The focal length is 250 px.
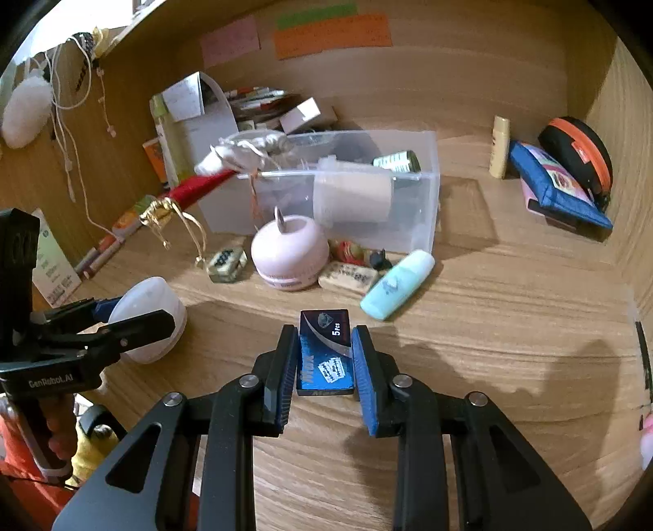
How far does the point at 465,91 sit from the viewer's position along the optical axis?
27.8cm

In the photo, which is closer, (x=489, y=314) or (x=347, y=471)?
(x=347, y=471)

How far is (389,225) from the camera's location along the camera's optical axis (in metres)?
0.193

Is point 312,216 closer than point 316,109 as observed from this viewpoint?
Yes

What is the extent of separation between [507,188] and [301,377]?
38.0cm

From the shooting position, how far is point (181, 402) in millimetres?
61

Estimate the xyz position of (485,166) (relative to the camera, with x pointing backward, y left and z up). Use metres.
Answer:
(-0.347, -0.286, 0.181)

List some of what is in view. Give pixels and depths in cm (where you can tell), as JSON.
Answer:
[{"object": "pink round gadget", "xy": [289, 253], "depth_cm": 17.7}, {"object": "clear plastic bin", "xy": [420, 204]}, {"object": "small dark blue box", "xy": [325, 351], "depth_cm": 11.3}, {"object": "lip balm", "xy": [500, 147], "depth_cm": 27.7}, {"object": "blue pouch", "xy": [559, 188]}, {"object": "mint highlighter", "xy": [398, 283], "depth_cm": 16.7}]

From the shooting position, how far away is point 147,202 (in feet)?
1.243

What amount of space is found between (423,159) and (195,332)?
314mm

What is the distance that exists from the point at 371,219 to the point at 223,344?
14.7 centimetres

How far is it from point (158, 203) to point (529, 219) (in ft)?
1.303

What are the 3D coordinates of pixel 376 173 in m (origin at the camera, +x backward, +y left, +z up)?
(-0.165, -0.038, 0.068)

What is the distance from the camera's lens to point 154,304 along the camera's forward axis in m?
0.146

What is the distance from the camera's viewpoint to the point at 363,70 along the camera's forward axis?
1.042ft

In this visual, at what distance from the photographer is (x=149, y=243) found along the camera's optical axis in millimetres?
313

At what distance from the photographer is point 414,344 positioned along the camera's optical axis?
0.145 m

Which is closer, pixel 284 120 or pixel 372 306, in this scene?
pixel 372 306
